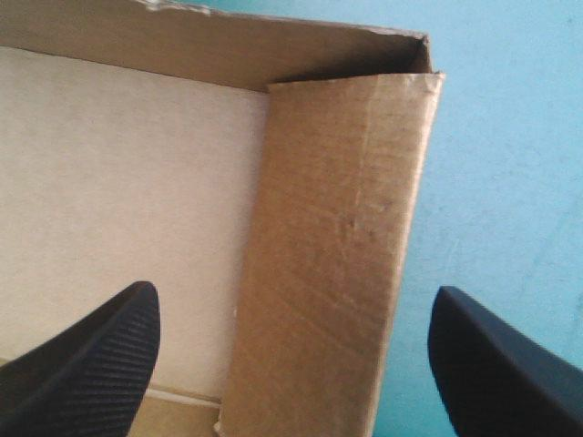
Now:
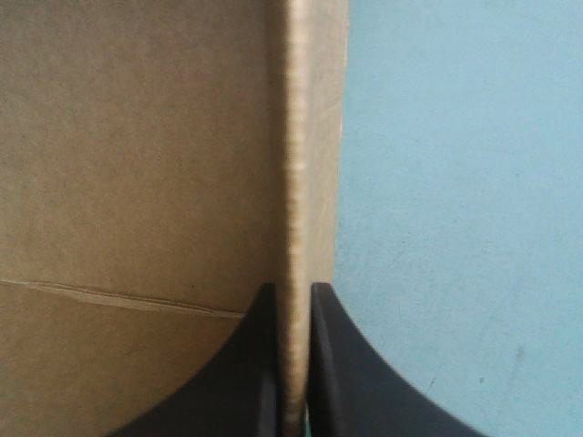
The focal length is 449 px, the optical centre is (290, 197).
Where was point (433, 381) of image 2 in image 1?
hidden
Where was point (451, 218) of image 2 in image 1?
[458, 121]
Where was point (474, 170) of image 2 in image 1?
[490, 30]
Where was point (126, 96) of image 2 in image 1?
out of view
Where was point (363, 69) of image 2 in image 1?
out of view
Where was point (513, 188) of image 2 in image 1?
[558, 48]
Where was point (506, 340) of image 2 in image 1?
[554, 288]
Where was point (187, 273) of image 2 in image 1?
out of view
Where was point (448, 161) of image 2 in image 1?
[446, 23]
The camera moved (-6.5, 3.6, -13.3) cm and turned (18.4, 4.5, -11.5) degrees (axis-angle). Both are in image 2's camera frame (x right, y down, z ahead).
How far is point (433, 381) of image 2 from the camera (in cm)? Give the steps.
Match in image 1: hidden, so can't triangulate
Depth by eye ≈ 33.8 cm
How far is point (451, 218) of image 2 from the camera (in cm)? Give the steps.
Match in image 1: (458, 121)
Lens distortion: small
Corrected for the turn = (458, 121) rotated by (-18.4, -4.5, 11.5) degrees = (417, 297)
Disparity in y = 297 − 218 = 79 px
Pixels from centre = 297 − 197 = 100 px
Depth = (focal length × move down − pixels from centre × move ahead) / disparity = (449 × 3.6 − 100 × (-13.3)) / 79 = (1616.4 − (-1330)) / 79 = 2946.4 / 79 = 37.3 cm
